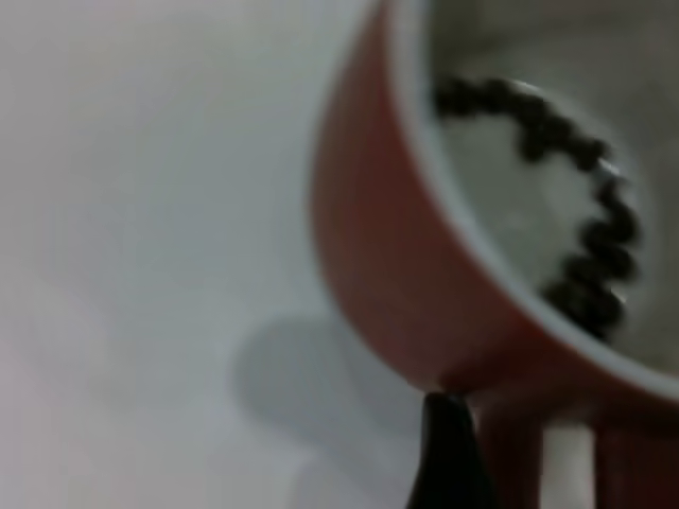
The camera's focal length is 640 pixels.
does the camera sit more than 29 cm from the spot at pixel (280, 216)
a: No
b: Yes
a

How far is the spot at pixel (284, 160) from where the picture was taken?
a: 57.2 cm
b: 18.2 cm
c: 10.2 cm
d: 32.2 cm
b

Along the viewing direction, how far away is the spot at pixel (54, 418)?
a: 16.6 cm
b: 8.7 cm
c: 31.9 cm
a

How far is the spot at pixel (230, 140) from where the picture was taken?
a: 35.4 cm
b: 18.1 cm
b

